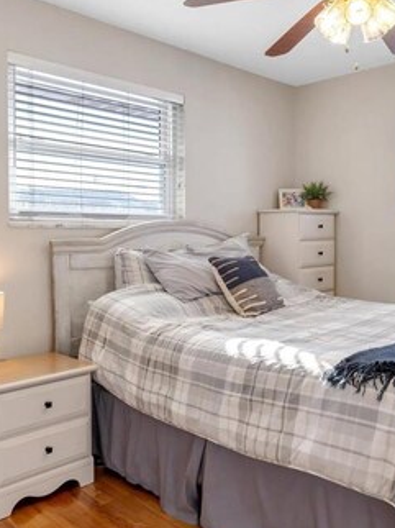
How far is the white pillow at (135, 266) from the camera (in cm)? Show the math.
Edge pixels: (114, 281), (156, 281)
Real size ≈ 24.7 cm
Apparent size = 156 − 114 = 42 px
Focal length ≈ 520 px
Distance = focal length × real size / apparent size = 520 × 24.7 / 42 = 305.8 cm
